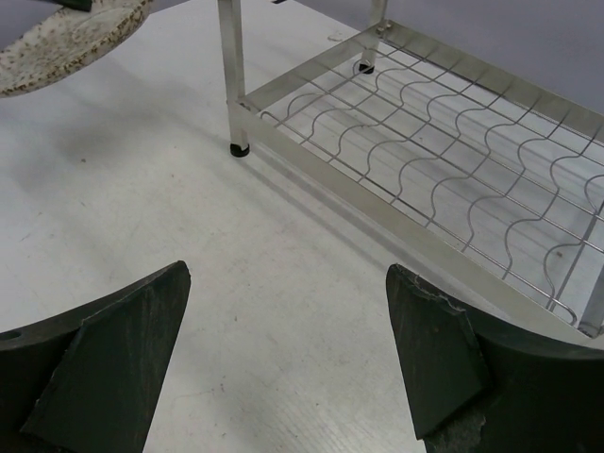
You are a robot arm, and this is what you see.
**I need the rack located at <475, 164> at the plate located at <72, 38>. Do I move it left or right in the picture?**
Left

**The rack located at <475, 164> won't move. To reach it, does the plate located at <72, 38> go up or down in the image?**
Down

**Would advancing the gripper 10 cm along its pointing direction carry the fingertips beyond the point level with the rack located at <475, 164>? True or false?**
False

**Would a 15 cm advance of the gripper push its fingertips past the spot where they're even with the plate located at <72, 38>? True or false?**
False

